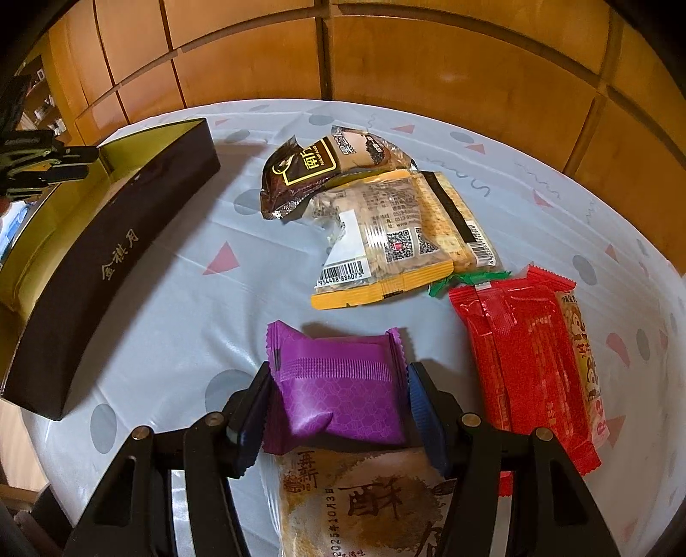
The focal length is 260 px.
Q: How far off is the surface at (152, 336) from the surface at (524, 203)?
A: 30.8 centimetres
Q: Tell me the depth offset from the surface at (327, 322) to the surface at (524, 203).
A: 5.3 centimetres
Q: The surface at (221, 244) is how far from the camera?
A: 16.4 centimetres
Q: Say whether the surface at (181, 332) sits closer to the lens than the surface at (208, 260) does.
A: yes
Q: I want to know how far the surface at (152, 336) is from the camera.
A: 12.9 centimetres
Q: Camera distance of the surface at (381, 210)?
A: 12.4 centimetres
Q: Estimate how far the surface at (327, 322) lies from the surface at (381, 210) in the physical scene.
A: 6.3 centimetres
